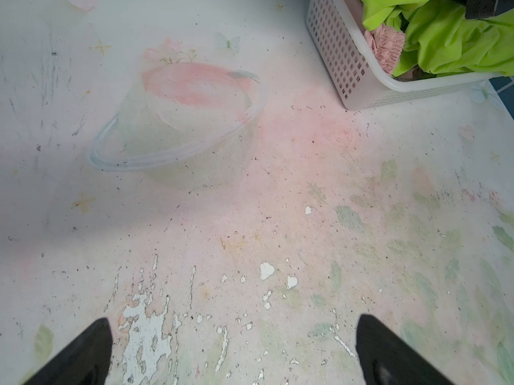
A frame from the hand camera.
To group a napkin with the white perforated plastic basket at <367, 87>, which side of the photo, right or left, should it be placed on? right
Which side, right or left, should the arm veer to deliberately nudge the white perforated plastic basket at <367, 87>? right
